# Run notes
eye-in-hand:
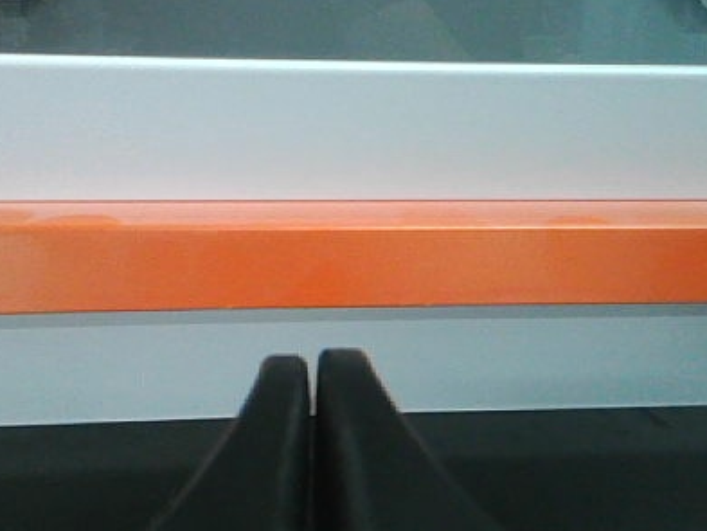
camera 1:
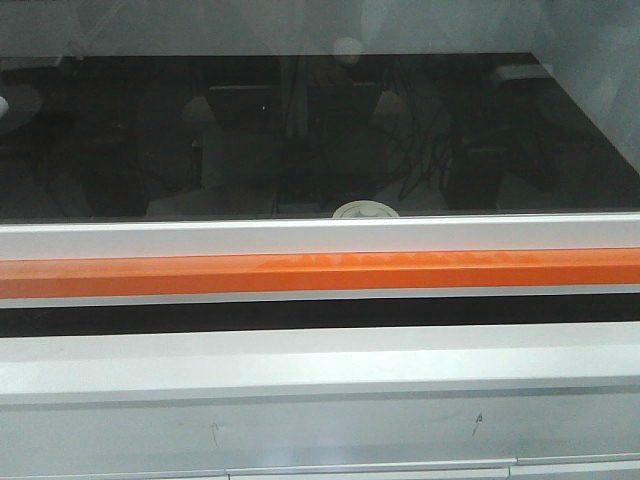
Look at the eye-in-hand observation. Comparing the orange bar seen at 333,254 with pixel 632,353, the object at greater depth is pixel 632,353.
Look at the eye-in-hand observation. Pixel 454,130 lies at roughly 23.1 cm from the camera.
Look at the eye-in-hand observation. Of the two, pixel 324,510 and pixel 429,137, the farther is pixel 429,137.
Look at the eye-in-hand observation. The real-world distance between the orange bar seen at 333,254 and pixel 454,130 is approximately 4.9 cm.
